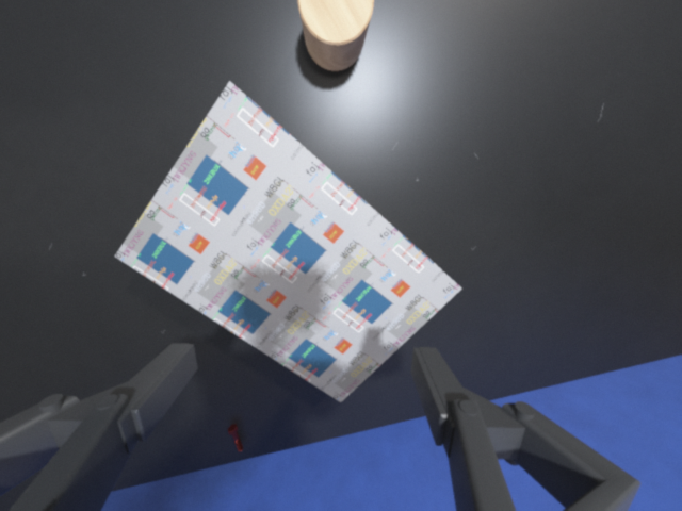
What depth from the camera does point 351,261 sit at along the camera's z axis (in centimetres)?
16.7

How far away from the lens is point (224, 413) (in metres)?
0.24

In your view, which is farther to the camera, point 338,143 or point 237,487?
point 237,487

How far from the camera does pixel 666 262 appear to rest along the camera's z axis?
8.38 inches

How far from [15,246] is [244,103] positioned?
200mm

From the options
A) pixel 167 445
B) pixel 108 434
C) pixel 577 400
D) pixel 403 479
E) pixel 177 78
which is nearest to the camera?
pixel 108 434

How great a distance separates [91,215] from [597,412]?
2.661 feet

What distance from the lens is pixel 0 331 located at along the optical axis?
0.690ft

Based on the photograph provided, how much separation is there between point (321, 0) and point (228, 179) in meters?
0.10

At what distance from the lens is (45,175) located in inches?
6.97

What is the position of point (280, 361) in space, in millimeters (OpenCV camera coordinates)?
(-42, 74, 188)

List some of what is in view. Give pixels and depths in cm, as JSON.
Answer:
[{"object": "cylinder", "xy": [335, 30], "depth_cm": 12.7}, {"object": "book", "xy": [283, 251], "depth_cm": 16.4}, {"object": "bolt", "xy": [236, 437], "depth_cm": 24.5}]

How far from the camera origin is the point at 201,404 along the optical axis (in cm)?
23.9

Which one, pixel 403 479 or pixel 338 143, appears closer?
pixel 338 143

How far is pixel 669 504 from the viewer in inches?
15.11

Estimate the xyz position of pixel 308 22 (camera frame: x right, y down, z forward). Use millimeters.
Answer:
(-15, -108, 126)

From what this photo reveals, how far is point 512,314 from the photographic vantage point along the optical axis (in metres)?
0.22

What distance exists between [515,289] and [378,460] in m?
0.51
